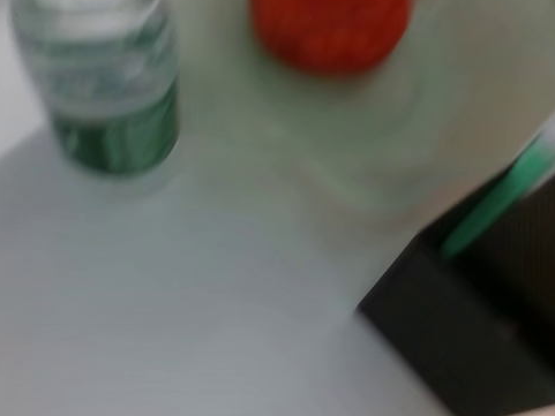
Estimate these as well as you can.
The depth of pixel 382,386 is 0.320 metres.
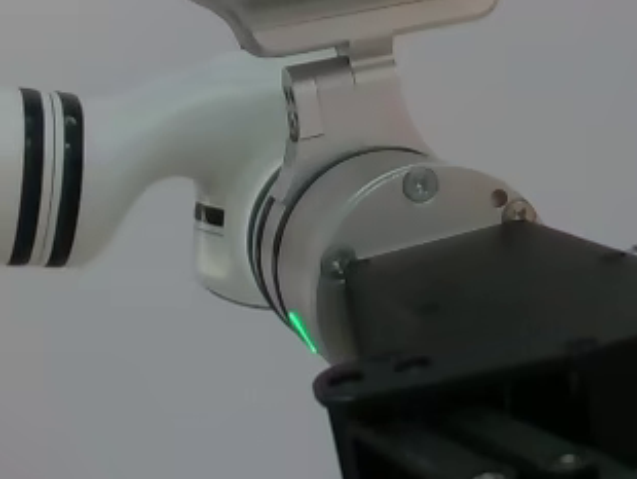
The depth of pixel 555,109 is 0.760 metres.
